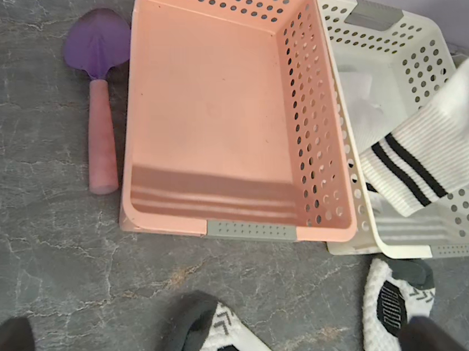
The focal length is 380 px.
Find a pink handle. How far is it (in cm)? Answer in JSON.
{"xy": [101, 132], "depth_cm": 35.3}
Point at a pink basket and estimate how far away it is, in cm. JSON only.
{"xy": [236, 164], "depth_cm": 41.4}
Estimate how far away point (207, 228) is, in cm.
28.9
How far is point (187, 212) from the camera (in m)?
0.37
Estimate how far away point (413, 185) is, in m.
0.32
